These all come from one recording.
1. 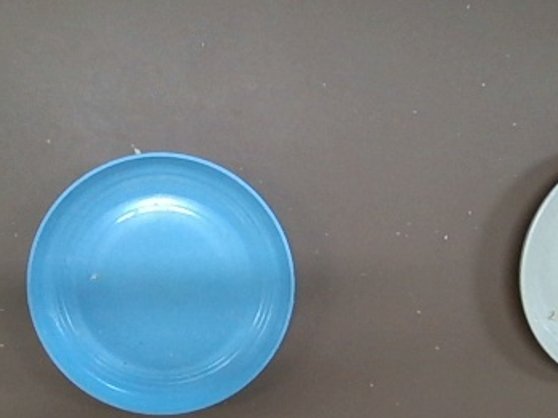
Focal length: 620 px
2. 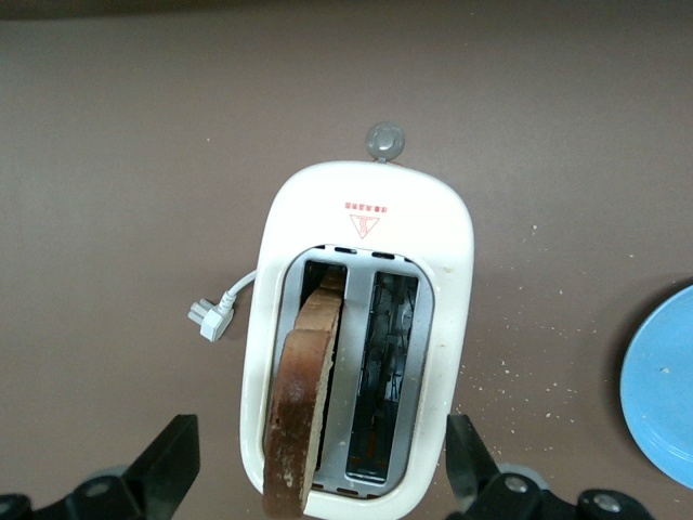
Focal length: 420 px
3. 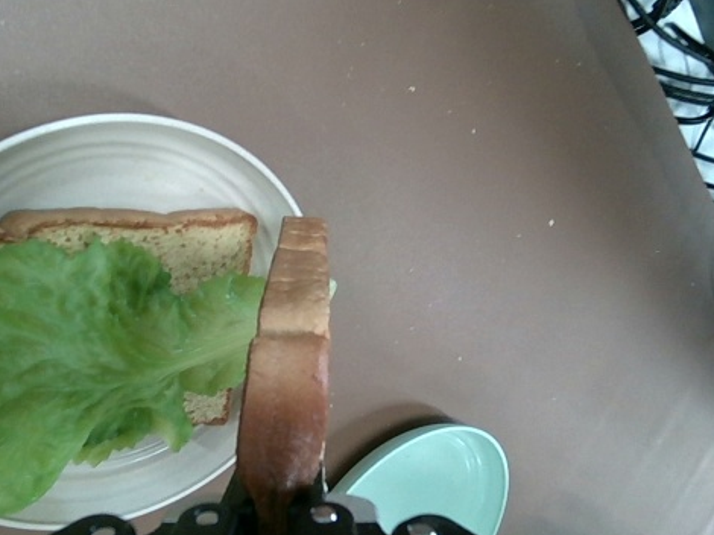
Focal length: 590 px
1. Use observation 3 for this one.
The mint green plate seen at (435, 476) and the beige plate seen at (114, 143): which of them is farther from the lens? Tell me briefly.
The mint green plate is the farther one.
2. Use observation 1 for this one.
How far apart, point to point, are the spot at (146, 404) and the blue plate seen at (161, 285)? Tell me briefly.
roughly 92mm
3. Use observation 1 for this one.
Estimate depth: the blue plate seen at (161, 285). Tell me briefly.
I'd estimate 468mm.
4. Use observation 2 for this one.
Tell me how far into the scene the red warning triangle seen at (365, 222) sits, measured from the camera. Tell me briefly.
The depth is 236mm.
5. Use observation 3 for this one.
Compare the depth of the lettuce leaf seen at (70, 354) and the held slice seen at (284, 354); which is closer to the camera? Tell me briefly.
The held slice, it seems.
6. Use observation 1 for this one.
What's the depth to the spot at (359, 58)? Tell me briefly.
Looks like 494mm.
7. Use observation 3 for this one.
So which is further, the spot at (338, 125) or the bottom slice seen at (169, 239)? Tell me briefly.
The spot at (338, 125) is deeper.
